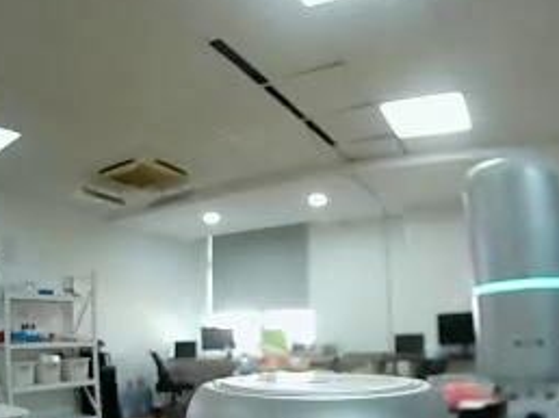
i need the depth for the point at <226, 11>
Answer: about 2.26 m
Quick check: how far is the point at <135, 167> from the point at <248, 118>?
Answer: about 1.35 m
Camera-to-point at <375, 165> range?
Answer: about 4.20 m
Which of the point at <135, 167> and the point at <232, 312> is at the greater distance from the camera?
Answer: the point at <232, 312>
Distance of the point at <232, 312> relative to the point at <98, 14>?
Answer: about 4.22 m
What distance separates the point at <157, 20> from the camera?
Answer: about 2.27 m
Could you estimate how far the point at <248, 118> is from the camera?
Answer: about 3.46 m
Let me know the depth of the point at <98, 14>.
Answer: about 2.14 m
